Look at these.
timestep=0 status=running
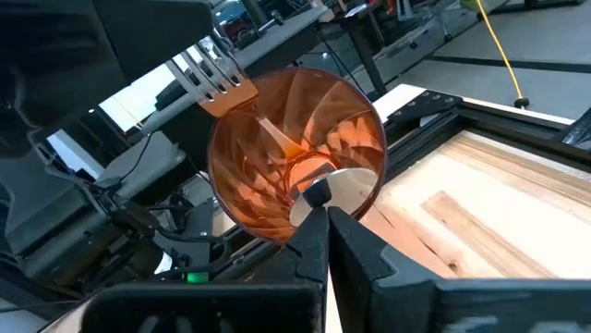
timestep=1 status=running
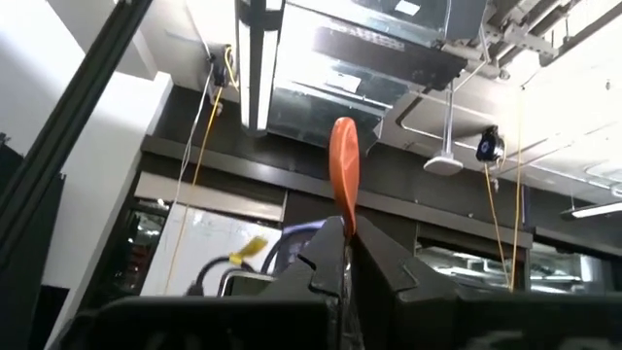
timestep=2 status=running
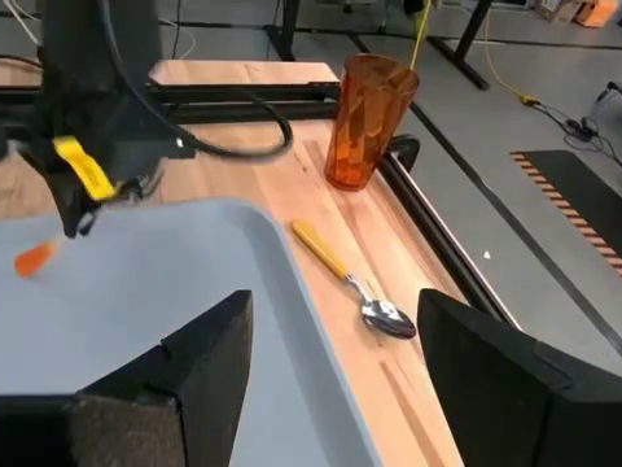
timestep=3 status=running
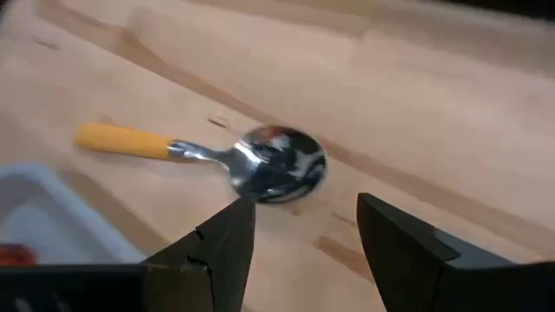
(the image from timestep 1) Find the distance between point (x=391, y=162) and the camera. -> It's about 395.9 cm away.
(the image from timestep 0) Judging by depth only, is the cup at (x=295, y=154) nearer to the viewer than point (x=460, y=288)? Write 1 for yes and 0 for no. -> 0
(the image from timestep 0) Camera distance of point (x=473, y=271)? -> It's roughly 19.4 cm from the lens.
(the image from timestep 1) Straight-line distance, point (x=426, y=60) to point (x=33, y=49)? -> Roughly 309.3 cm in a straight line.
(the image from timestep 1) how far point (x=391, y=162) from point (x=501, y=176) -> About 148.4 cm.
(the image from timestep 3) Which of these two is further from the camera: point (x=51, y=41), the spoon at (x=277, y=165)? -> Point (x=51, y=41), it's more distant.
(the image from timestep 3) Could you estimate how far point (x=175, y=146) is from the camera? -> It's roughly 18.0 cm from the lens.
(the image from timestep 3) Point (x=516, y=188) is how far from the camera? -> Roughly 11.9 cm.
